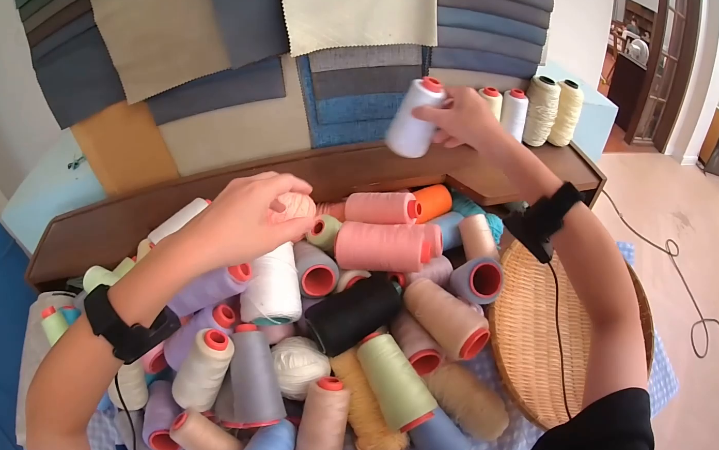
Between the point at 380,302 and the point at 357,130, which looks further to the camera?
the point at 357,130

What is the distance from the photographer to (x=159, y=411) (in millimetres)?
272

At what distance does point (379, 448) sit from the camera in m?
0.27

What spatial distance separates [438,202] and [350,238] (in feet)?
0.62

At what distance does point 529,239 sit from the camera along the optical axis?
31.3cm

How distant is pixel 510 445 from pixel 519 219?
27.4 centimetres

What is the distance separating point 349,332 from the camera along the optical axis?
31.9 cm

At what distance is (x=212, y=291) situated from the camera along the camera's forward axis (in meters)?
0.29

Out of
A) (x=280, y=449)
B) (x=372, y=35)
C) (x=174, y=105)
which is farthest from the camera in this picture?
(x=174, y=105)

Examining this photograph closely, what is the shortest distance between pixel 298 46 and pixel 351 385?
417 millimetres

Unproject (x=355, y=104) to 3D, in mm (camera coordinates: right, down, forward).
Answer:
(-3, -200, 504)

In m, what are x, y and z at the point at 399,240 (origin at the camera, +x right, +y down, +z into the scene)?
(0.044, 0.017, 0.351)

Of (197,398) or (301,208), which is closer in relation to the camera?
(197,398)

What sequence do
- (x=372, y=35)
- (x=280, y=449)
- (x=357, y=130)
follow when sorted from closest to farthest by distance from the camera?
(x=280, y=449)
(x=372, y=35)
(x=357, y=130)

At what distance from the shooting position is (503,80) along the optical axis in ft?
1.62

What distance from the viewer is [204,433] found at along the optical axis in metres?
0.25

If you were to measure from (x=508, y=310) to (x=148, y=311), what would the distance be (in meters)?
0.43

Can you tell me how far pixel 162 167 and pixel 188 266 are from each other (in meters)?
0.41

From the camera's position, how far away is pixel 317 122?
51.8cm

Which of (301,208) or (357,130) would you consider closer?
(301,208)

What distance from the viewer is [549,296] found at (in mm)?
436

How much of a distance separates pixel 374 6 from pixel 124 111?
0.42 meters

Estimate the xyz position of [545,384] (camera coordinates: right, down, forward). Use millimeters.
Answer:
(261, 210, 340)
